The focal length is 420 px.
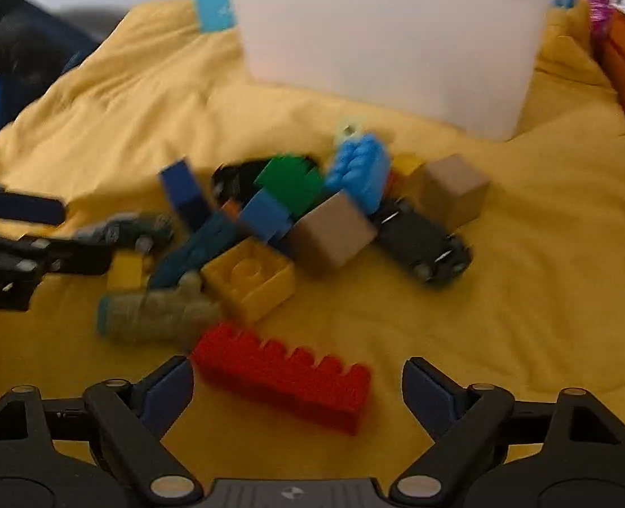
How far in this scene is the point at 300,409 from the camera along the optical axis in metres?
0.16

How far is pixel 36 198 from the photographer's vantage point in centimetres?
20.6

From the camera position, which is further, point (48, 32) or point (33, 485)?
point (48, 32)

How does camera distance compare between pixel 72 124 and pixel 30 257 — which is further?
pixel 72 124

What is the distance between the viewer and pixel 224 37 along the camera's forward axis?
0.39 metres

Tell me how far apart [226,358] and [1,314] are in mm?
149

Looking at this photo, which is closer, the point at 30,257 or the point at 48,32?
the point at 30,257

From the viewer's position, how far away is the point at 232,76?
0.36m

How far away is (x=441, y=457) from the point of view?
0.06 metres

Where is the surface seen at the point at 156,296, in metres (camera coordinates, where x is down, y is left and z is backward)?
(0.019, 0.070, -0.181)

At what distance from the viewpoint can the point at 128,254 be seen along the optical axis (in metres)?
0.21

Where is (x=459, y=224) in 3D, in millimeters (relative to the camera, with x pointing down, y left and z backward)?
(-17, -83, -227)

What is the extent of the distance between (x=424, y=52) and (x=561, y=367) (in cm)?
21.2

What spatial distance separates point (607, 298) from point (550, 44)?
267 mm

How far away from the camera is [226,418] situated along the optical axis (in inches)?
6.43

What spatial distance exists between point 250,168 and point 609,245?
21.7 cm

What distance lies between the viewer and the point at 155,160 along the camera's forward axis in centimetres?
27.5
